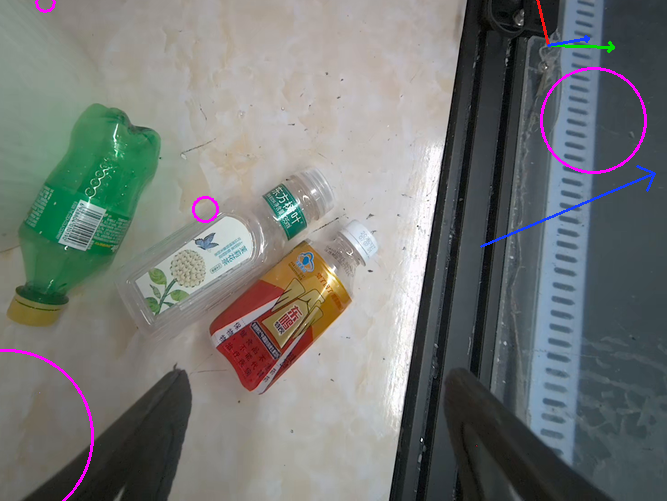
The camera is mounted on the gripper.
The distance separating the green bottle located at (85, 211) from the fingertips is 0.210 m.
